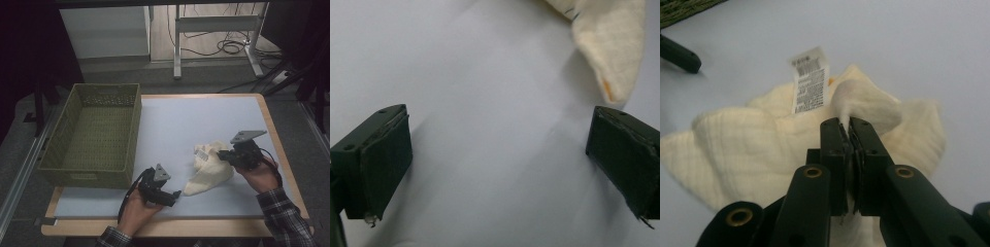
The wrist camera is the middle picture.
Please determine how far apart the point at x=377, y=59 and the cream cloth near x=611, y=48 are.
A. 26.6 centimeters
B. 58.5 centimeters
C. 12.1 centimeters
C.
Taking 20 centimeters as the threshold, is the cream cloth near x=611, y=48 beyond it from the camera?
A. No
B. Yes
A.
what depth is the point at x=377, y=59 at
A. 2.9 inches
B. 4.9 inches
B.
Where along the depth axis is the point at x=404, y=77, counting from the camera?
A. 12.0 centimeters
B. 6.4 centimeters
A.
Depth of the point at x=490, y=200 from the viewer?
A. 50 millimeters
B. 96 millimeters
B.
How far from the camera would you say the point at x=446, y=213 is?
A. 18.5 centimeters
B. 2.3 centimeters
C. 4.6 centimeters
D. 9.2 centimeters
D.
